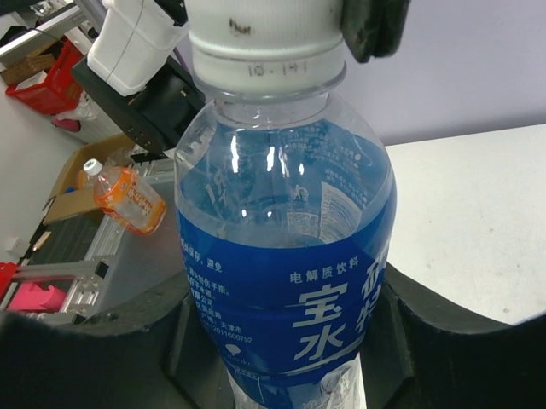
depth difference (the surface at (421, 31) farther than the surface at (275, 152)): 50.5 cm.
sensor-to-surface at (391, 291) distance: 9.2 cm.
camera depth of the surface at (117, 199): 77.6 cm.
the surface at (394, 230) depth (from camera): 65.2 cm.
